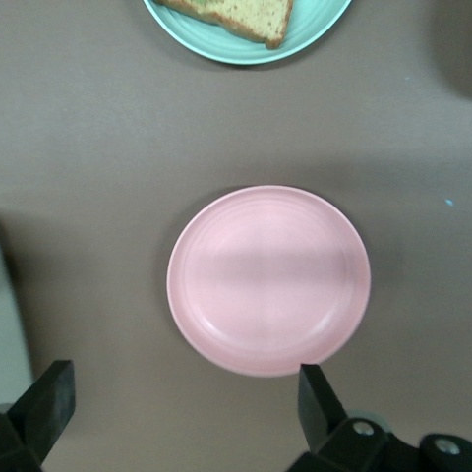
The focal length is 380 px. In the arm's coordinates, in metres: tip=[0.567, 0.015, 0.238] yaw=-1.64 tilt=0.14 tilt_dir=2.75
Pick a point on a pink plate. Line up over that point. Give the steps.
Pink plate: at (268, 275)
Going straight down, the gripper lands at: (211, 252)
Offset right in the picture ≈ 0.059 m
Offset up in the picture ≈ -0.026 m
Picture right, in the arm's axes = (cos(yaw), sin(yaw)) = (cos(-1.64), sin(-1.64)) = (-0.069, -0.998)
Picture up, in the arm's axes = (-sin(yaw), cos(yaw)) = (0.998, -0.069)
Move = offset right × picture right + offset up × picture up = 0.059 × (-0.069, -0.998) + (-0.026) × (0.998, -0.069) = (-0.030, -0.057) m
Goal = tip + move = (0.567, 0.015) + (-0.030, -0.057) = (0.537, -0.042) m
Length of the move = √((-0.030)² + (-0.057)²) = 0.064 m
Lined up to begin with (within 0.02 m)? 0.064 ≥ 0.02, so no
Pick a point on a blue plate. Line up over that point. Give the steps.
Blue plate: at (312, 19)
Going straight down, the gripper lands at: (211, 252)
Offset right in the picture ≈ 0.091 m
Offset up in the picture ≈ 0.211 m
Picture right, in the arm's axes = (cos(yaw), sin(yaw)) = (cos(-1.64), sin(-1.64)) = (-0.069, -0.998)
Picture up, in the arm's axes = (-sin(yaw), cos(yaw)) = (0.998, -0.069)
Move = offset right × picture right + offset up × picture up = 0.091 × (-0.069, -0.998) + 0.211 × (0.998, -0.069) = (0.204, -0.105) m
Goal = tip + move = (0.567, 0.015) + (0.204, -0.105) = (0.771, -0.090) m
Length of the move = √(0.204² + (-0.105)²) = 0.229 m
Lined up to begin with (within 0.02 m)? 0.229 ≥ 0.02, so no
